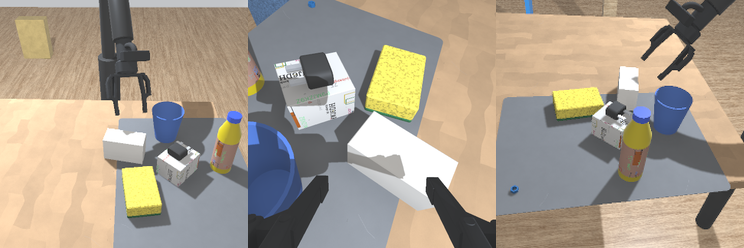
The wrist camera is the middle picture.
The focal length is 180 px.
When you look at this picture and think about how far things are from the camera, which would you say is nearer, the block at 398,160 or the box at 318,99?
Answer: The block is closer to the camera.
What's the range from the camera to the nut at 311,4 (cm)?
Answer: Depth: 37.7cm.
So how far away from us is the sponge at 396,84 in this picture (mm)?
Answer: Close to 260mm.
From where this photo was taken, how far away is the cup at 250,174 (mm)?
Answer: Roughly 200mm.
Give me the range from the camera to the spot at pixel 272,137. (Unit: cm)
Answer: Maybe 15.7cm.
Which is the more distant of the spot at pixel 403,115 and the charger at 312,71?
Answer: The spot at pixel 403,115 is the farther one.
